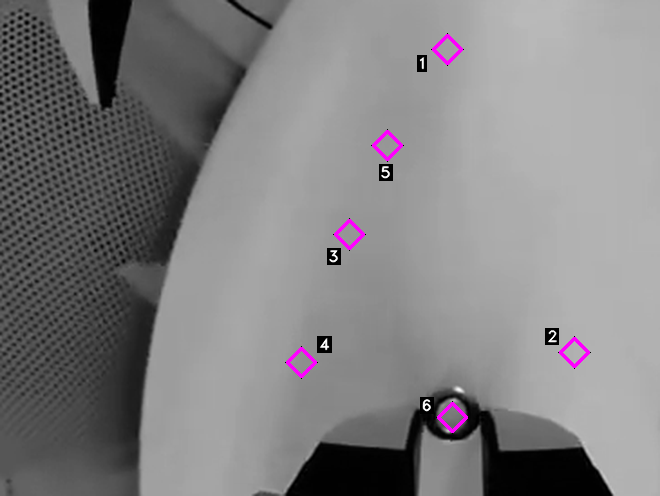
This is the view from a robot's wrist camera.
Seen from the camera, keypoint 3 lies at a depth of 14.5 centimeters.
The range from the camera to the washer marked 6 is 11.5 centimeters.
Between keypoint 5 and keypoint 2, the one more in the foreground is keypoint 2.
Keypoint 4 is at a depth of 13.6 centimeters.
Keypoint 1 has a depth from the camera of 16.1 centimeters.
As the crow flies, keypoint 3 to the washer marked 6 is 7.6 centimeters.
